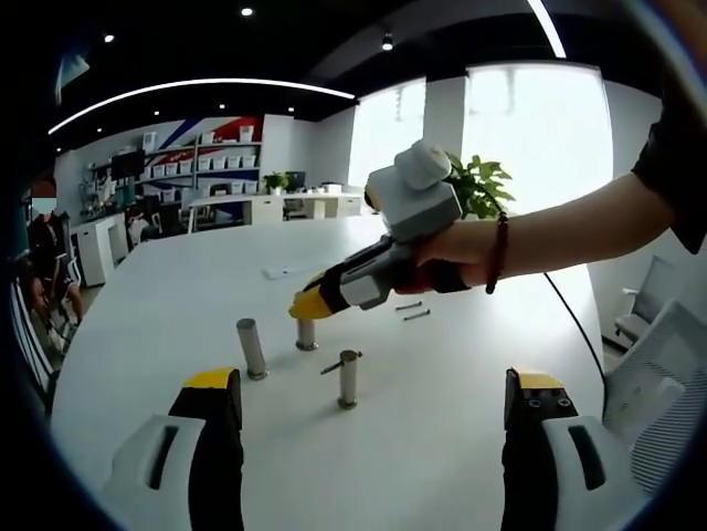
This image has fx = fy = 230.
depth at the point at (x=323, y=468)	0.127 meters.
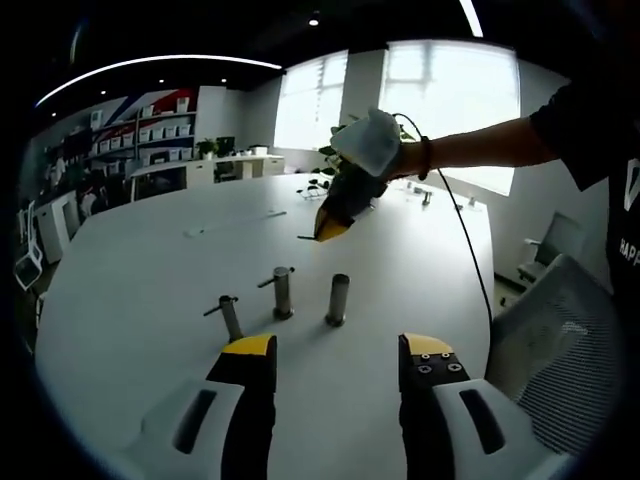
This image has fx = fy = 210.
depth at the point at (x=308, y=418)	0.137 meters.
